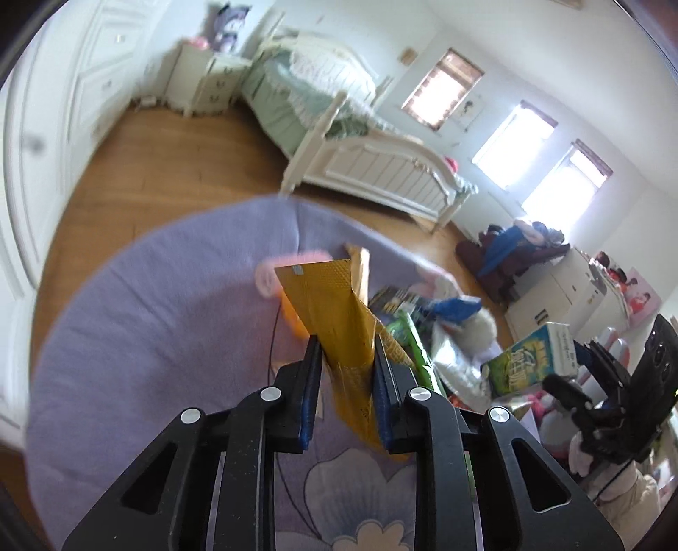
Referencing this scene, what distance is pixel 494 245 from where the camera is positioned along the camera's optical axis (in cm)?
231.8

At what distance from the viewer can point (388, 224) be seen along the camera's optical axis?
209.4 centimetres

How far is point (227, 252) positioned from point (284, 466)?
6.63 inches

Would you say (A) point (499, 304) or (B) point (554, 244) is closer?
(B) point (554, 244)

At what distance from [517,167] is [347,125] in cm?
282.6

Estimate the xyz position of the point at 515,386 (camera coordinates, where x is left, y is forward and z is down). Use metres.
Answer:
(-0.170, 0.200, 0.101)

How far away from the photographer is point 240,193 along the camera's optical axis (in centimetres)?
128.3

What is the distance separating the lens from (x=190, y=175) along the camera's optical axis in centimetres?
115.7

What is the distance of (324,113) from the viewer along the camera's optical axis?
44.27 inches

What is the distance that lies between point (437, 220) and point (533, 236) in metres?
1.049

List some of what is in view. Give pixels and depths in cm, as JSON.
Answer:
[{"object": "blue wrapper", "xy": [454, 307], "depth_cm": 27.4}, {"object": "round purple flowered cloth", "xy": [148, 339], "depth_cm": 12.6}, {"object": "yellow foil wrapper", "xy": [335, 305], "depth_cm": 10.1}, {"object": "wood floor", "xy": [170, 161], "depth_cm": 113.0}, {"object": "nightstand", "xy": [208, 81], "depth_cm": 147.3}, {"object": "white bed", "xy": [339, 144], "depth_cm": 132.5}]

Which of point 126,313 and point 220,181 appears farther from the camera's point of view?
point 220,181

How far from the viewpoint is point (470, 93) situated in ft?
9.289

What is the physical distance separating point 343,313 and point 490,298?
2.790 meters

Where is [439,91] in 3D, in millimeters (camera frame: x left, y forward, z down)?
(-1486, 2982, -2888)

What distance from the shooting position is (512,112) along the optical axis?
8.376 ft

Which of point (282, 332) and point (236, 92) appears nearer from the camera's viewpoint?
point (282, 332)

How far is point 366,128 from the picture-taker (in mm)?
1310
